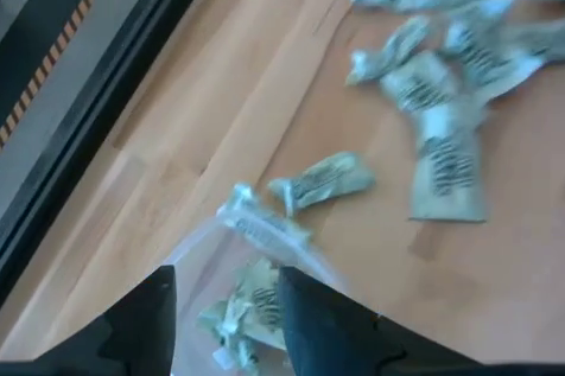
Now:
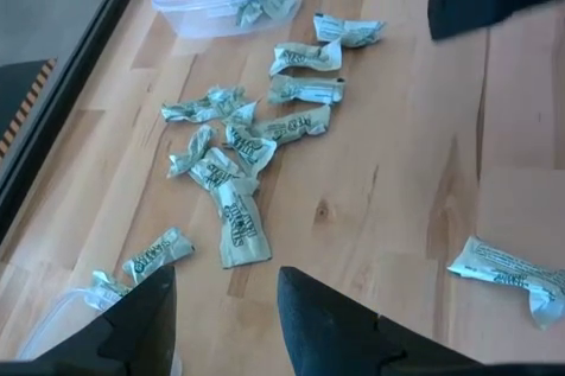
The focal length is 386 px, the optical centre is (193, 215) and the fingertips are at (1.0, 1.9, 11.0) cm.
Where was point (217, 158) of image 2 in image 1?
[428, 68]
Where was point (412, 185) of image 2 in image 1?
out of view
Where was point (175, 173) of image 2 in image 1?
[358, 79]
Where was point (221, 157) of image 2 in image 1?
[434, 67]
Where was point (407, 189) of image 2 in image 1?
out of view
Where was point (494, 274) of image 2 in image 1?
out of view
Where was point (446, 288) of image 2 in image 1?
out of view
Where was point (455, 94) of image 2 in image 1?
out of view
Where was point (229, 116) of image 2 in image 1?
[458, 10]
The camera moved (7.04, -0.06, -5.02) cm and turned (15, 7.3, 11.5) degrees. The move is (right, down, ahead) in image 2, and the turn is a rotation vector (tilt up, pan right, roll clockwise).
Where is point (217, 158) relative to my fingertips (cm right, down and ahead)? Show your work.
Same point in image 1: (428, 68)
Lens distortion: small
Corrected for the turn = (428, 68) rotated by (-15, -7.3, -11.5) degrees = (332, 147)
Parallax in x = 332 - 217 = 115 px
Pixels from centre = 332 - 193 = 139 px
Depth = (focal length * move right - pixels from centre * move ahead) / parallax = (386 * 7.04 - 139 * (-5.02)) / 115 = (2717.44 - (-697.78)) / 115 = 3415.22 / 115 = 29.7 cm
Right of the camera = (x - centre x) * depth / focal length = (217 - 193) * 29.7 / 386 = 1.8 cm
Down from the camera = (y - centre y) * depth / focal length = (158 - 215) * 29.7 / 386 = -4.4 cm
From the fingertips = (right, down, depth) - fingertips = (1.8, -4.4, 29.7) - (1.0, 1.9, 11.0) = (0.8, -6.3, 18.7) cm
Between the fingers? no
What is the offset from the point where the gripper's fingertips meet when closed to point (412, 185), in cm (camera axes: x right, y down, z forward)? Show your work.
Same point in image 1: out of view, so can't triangulate
Depth by eye: about 23.5 cm
Right of the camera: about 13.5 cm
Down from the camera: about -1.9 cm
From the fingertips = (right, down, depth) - fingertips = (13.5, -1.9, 23.5) - (1.0, 1.9, 11.0) = (12.5, -3.8, 12.5) cm
Between the fingers? no
